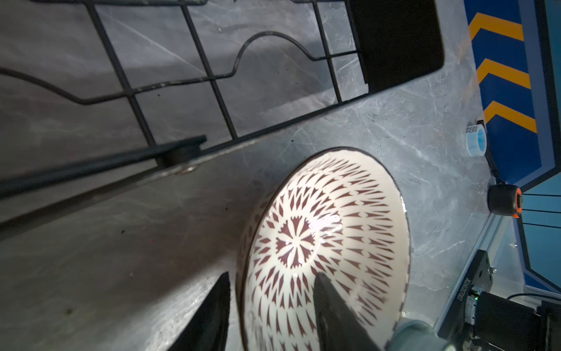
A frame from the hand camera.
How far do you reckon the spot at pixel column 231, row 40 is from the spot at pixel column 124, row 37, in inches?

Looks like 2 in.

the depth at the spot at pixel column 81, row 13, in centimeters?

9 cm or so.

